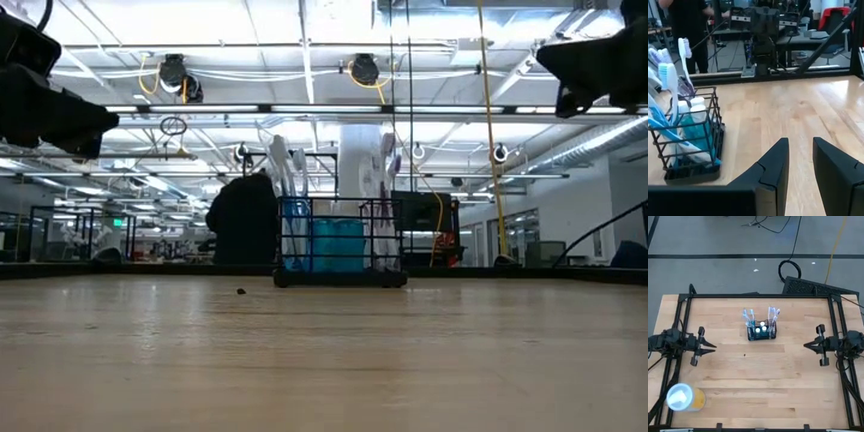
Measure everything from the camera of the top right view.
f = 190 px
[request] How far must the arm move sideways so the gripper is aligned with the toothbrushing station near (691,152) (inches)?
[reply] The sideways correction needed to align the end effector with the toothbrushing station near (691,152) is 5.5 in left.
[request] Forward gap along the tool axis between gripper tips and the toothbrushing station near (691,152) (inches)?
[reply] For the fingertips to be even with the toothbrushing station near (691,152), the arm must advance 5.6 in.
